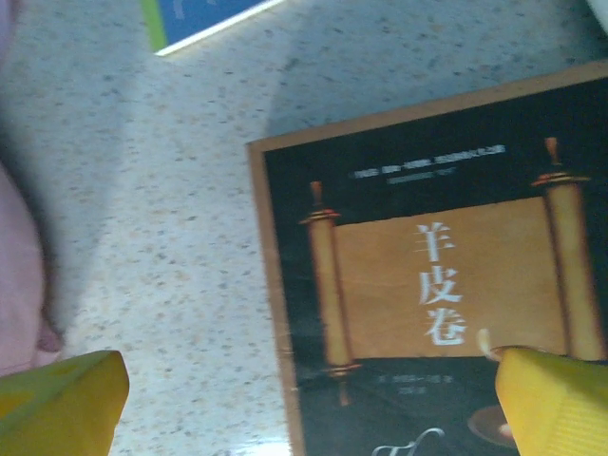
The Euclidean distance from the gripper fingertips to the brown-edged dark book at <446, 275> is 0.079 m.
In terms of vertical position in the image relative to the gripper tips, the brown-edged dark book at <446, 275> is further up.
